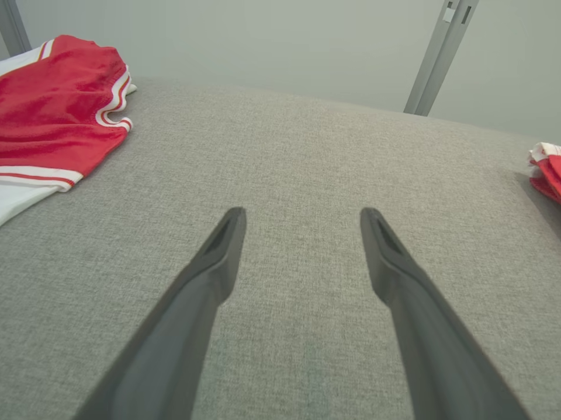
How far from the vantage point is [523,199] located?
9.92 inches

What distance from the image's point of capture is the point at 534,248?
0.685ft

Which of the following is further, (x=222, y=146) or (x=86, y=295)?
(x=222, y=146)

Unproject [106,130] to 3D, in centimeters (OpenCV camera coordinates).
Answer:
(-15.6, -7.2, 25.8)

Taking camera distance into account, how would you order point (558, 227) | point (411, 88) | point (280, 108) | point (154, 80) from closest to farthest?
point (558, 227) < point (280, 108) < point (154, 80) < point (411, 88)

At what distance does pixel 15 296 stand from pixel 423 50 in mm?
775

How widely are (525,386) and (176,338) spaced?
0.188 metres

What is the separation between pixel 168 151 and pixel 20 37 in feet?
2.543

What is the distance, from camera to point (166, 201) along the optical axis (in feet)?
0.701

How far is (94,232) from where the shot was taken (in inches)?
7.49

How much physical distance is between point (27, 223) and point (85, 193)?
39mm

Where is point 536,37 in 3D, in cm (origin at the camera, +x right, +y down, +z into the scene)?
(57.1, -38.7, 57.0)

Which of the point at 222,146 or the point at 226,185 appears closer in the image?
the point at 226,185

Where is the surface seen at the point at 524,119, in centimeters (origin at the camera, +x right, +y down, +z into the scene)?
(64.1, -23.7, 69.4)

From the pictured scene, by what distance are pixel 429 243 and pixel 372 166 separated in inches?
3.71

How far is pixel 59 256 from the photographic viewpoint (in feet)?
0.579

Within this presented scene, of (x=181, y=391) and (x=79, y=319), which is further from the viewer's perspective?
(x=79, y=319)

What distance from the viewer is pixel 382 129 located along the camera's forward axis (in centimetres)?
33.3

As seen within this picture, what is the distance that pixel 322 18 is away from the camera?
599mm

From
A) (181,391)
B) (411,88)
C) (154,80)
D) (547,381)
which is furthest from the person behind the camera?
(411,88)

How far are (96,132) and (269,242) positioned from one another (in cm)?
19.0

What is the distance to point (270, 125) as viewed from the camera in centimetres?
31.1

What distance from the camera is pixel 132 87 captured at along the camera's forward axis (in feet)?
1.156
